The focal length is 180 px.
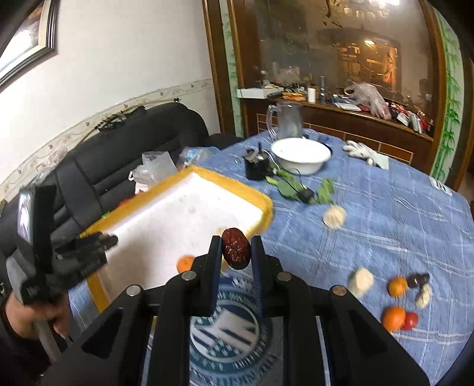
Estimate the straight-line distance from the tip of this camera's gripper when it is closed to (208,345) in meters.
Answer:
0.150

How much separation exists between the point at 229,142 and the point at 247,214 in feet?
3.114

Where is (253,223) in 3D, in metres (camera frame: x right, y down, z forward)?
(0.033, 0.048, 0.319)

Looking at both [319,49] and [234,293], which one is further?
[319,49]

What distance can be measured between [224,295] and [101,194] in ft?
3.047

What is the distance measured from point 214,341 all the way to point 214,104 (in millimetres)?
1684

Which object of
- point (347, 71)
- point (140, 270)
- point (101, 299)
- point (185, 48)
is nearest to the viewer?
point (101, 299)

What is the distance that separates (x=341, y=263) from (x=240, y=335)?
0.580ft

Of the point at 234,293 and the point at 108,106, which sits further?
the point at 108,106

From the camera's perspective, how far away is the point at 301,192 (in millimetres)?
339

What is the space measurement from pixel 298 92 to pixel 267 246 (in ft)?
3.148

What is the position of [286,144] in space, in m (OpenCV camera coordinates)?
(0.142, -0.143, 0.474)

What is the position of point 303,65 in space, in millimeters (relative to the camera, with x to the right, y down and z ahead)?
(432, -821, 868)

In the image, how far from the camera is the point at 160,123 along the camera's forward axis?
3.360 feet

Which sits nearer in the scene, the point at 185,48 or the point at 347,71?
the point at 347,71

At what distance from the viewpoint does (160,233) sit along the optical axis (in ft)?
1.031

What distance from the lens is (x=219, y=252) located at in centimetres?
10.0

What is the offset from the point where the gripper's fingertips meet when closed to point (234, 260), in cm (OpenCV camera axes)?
(-0.1, 0.4, -2.0)

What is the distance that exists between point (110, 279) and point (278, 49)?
1.411 meters

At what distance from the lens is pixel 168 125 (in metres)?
1.064

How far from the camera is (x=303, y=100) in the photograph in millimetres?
838

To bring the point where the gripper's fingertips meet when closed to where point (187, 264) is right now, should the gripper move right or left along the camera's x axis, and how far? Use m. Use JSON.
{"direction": "left", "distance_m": 0.065}

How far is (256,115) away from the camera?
1.119 metres

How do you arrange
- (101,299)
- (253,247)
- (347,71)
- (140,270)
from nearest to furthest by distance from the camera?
1. (253,247)
2. (101,299)
3. (140,270)
4. (347,71)

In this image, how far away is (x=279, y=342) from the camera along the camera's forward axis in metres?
0.159

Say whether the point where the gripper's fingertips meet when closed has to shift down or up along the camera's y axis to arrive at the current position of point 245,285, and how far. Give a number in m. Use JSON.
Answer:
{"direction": "down", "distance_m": 0.086}

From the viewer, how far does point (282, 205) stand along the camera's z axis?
34.5cm
